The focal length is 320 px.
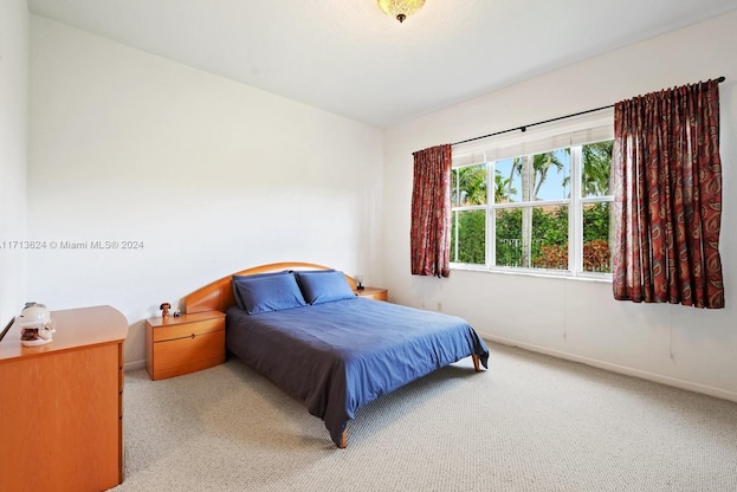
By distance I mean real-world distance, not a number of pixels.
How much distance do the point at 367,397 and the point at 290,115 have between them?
3298mm

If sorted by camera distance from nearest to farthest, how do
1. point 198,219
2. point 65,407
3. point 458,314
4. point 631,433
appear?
point 65,407, point 631,433, point 198,219, point 458,314

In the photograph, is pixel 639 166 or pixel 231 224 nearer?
pixel 639 166

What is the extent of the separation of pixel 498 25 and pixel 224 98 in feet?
8.77

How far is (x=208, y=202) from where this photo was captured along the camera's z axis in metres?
3.32

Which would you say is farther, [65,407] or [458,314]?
[458,314]

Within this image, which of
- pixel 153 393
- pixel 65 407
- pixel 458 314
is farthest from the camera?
pixel 458 314

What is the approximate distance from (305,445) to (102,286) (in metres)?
2.20

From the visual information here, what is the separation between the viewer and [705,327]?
2480 millimetres

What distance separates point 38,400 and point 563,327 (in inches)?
149

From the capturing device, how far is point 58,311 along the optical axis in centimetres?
236

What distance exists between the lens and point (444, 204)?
405cm

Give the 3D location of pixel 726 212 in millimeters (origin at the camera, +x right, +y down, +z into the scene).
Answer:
(2651, -249, 2383)

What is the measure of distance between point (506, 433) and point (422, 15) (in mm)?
2914

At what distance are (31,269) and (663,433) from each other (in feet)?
14.6

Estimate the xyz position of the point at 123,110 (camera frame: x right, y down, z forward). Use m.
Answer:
(-2.12, -1.17, 2.82)

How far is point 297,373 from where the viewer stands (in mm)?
2163

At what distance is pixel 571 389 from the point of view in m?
2.55

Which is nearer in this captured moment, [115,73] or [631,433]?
[631,433]

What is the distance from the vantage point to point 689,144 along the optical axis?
2.45 metres

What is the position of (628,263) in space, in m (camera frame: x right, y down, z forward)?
(2.18, 0.14, 2.70)

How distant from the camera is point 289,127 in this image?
3.91 metres

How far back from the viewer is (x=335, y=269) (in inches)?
173
